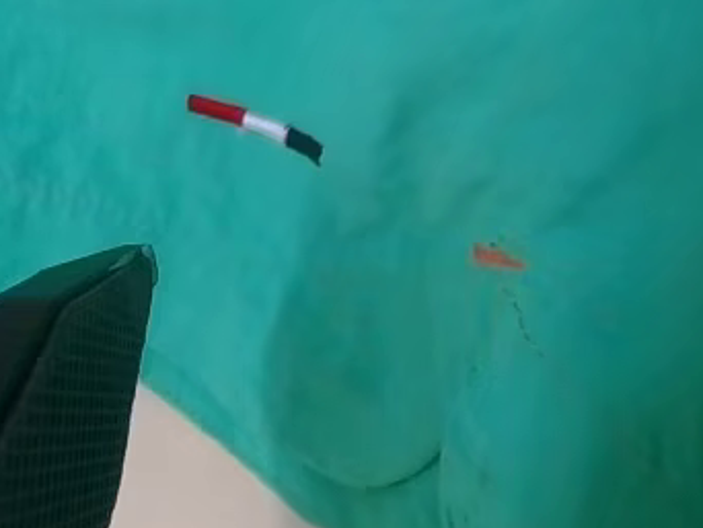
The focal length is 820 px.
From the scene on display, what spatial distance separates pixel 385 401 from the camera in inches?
4.43

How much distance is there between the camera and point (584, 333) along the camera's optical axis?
0.069 metres

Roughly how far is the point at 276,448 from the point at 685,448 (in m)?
0.071

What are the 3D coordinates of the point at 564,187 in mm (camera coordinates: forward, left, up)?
(73, -19, 7)

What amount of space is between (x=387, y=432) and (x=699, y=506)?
0.050m

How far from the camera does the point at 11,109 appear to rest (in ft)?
0.562

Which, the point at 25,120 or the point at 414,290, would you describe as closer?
the point at 414,290

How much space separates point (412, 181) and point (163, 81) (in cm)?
6.5

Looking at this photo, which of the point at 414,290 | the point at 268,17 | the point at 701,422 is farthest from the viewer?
the point at 268,17

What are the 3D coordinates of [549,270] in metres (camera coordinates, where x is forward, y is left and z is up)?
(0.073, -0.018, 0.000)

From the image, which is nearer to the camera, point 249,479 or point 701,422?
point 701,422

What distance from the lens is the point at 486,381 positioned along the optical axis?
3.13 inches

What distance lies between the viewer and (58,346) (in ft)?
0.245

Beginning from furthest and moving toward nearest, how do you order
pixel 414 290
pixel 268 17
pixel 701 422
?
pixel 268 17, pixel 414 290, pixel 701 422

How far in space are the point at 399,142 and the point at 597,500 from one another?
0.059 m

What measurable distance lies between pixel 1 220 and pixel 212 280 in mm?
60

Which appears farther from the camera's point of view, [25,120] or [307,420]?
[25,120]

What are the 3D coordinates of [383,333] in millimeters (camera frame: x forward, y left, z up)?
(115, -5, -10)

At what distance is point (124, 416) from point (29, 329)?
0.025 metres

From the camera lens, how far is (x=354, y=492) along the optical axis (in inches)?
4.46

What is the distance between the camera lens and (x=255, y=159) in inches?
5.32

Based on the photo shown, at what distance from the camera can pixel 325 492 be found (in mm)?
118

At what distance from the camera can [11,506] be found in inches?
2.60
